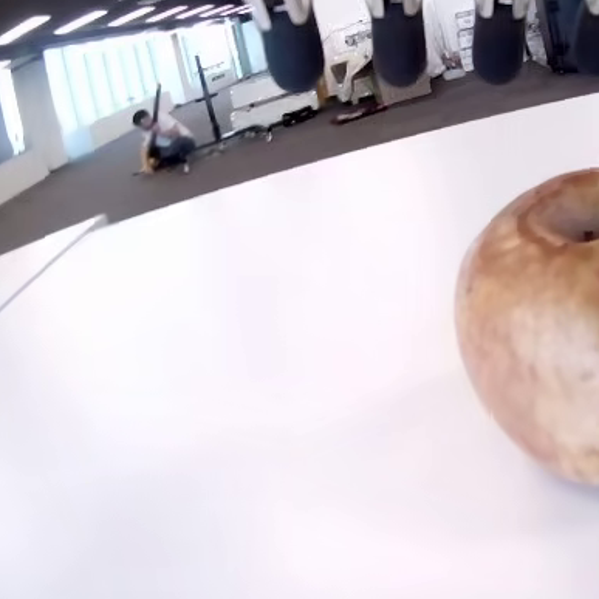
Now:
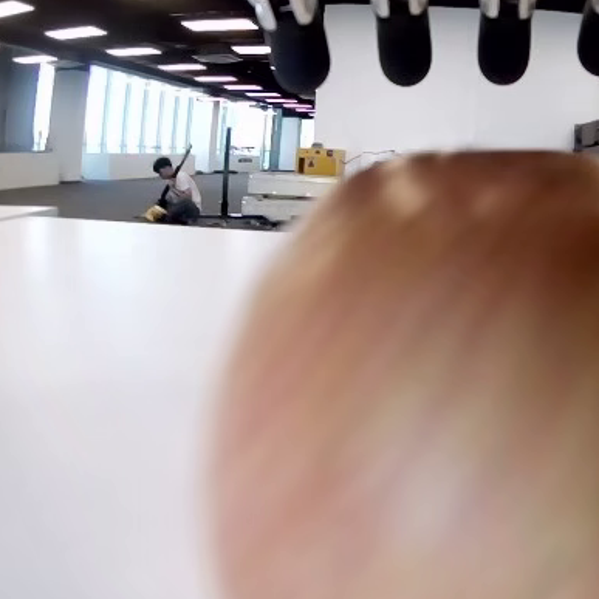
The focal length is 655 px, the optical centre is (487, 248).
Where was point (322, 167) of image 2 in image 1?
hidden
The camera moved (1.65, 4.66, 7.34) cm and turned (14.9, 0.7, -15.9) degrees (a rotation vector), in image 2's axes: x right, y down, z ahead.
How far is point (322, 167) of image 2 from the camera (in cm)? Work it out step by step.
Match in image 1: hidden, so can't triangulate
Depth by eye ≈ 530.4 cm
